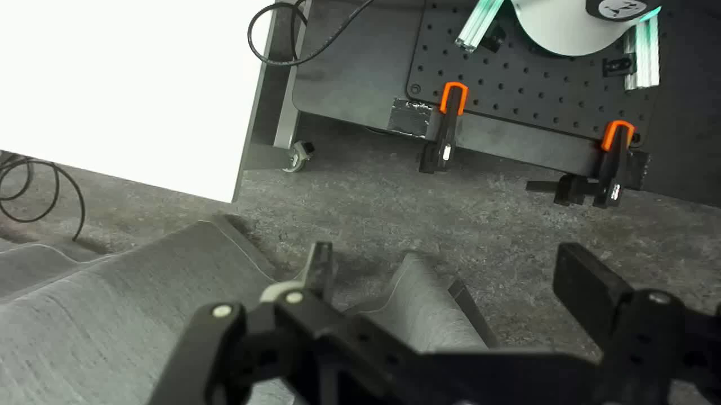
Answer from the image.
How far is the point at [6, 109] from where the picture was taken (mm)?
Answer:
516 mm
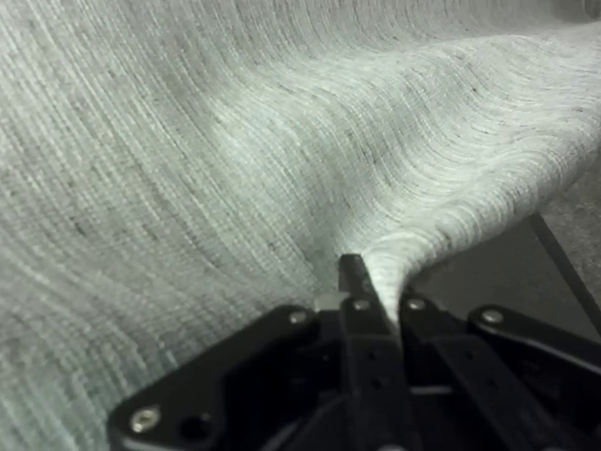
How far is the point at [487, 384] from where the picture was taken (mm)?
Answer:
90 mm
